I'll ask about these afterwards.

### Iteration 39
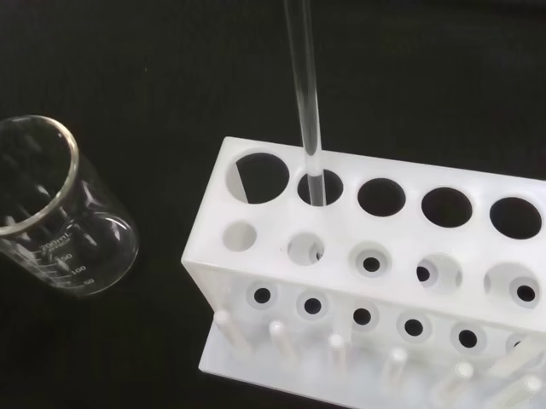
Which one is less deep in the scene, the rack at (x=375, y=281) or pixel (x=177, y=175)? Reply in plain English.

Between pixel (x=177, y=175) and the rack at (x=375, y=281), the nearer to the camera turns out to be the rack at (x=375, y=281).


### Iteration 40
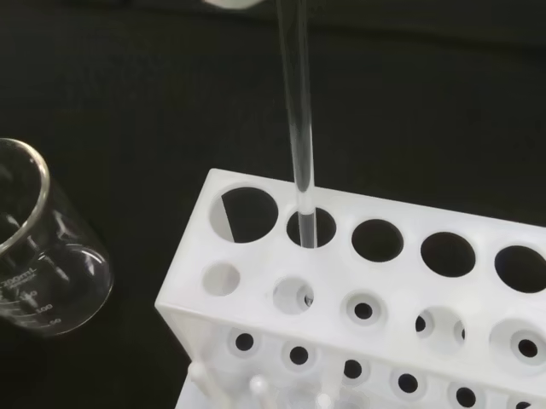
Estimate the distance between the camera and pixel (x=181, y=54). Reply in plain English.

From the viewpoint of this photo, pixel (x=181, y=54) is 416 mm away.

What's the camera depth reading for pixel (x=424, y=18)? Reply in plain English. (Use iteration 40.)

Pixel (x=424, y=18) sits 422 mm from the camera.


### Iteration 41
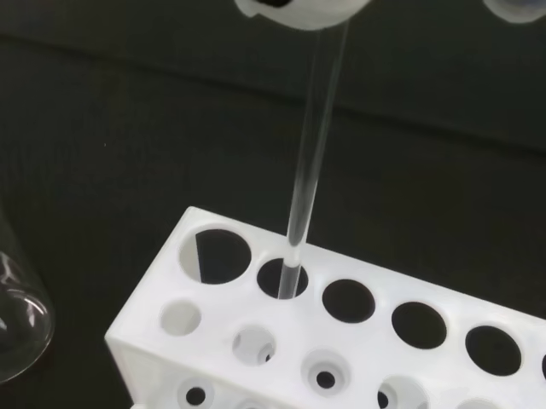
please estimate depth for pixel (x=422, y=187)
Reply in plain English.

Judging by eye, pixel (x=422, y=187) is 375 mm from the camera.

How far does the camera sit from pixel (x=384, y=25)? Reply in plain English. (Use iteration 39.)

Judging by eye, pixel (x=384, y=25) is 409 mm from the camera.

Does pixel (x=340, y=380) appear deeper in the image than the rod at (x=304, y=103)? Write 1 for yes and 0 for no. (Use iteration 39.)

1


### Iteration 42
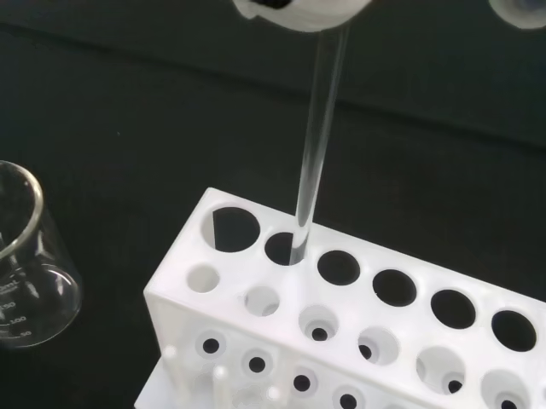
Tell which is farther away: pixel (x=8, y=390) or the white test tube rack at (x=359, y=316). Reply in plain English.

Between pixel (x=8, y=390) and the white test tube rack at (x=359, y=316), the more distant from the lens is pixel (x=8, y=390).

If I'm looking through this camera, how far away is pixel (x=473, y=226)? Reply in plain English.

Along the camera's viewing axis, pixel (x=473, y=226) is 391 mm out.

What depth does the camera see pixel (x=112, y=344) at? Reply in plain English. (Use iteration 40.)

The depth of pixel (x=112, y=344) is 290 mm.

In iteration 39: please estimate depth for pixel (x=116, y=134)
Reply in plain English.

Pixel (x=116, y=134) sits 381 mm from the camera.

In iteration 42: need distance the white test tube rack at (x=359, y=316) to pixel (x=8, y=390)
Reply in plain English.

Between the white test tube rack at (x=359, y=316) and pixel (x=8, y=390), the distance is 205 mm.

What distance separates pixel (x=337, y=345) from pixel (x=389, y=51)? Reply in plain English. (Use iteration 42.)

The Euclidean distance from pixel (x=337, y=345) to pixel (x=389, y=51) measures 364 mm.

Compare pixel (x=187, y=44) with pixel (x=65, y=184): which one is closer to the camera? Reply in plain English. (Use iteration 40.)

Between pixel (x=187, y=44) and pixel (x=65, y=184), the one that comes first in depth is pixel (x=65, y=184).

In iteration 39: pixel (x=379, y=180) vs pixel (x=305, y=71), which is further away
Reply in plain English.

Of pixel (x=379, y=180) and pixel (x=305, y=71), the more remote from the camera is pixel (x=379, y=180).

